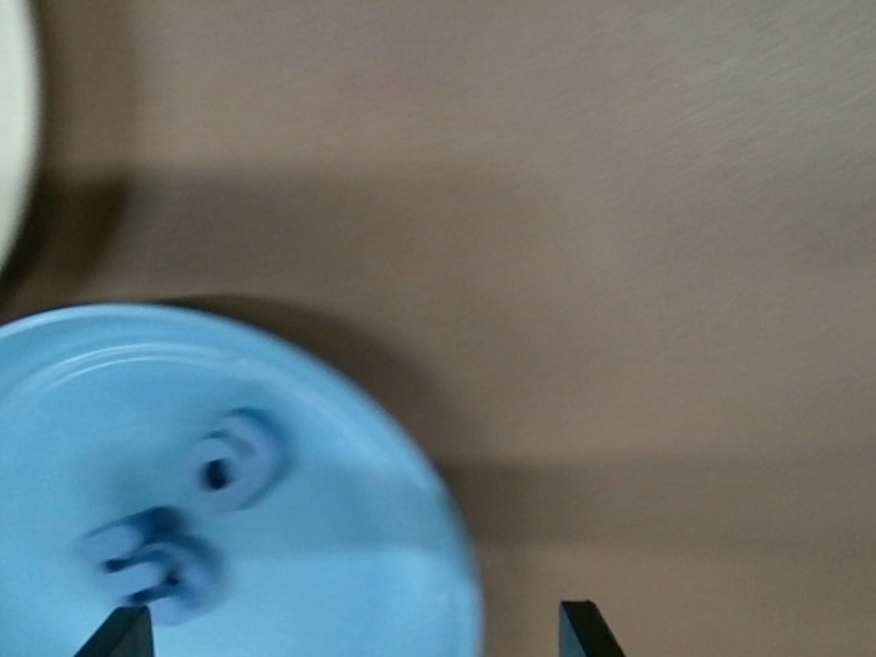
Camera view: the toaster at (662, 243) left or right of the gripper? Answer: No toaster visible.
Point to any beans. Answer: Not in frame.
